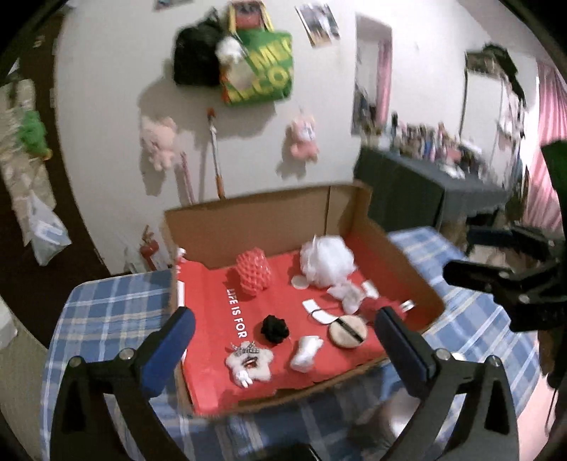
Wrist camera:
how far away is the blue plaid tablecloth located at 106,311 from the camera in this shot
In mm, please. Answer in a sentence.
From the lens, the blue plaid tablecloth located at 106,311 is about 293 mm away.
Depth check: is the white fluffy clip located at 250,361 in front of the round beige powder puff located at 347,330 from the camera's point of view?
Yes
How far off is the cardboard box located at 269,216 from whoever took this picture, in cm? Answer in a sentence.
The range from the camera to the cardboard box located at 269,216 is 36.4 cm.
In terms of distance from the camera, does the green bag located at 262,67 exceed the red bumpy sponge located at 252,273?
Yes
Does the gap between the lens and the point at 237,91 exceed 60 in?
No
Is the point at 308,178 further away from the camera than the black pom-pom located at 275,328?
Yes
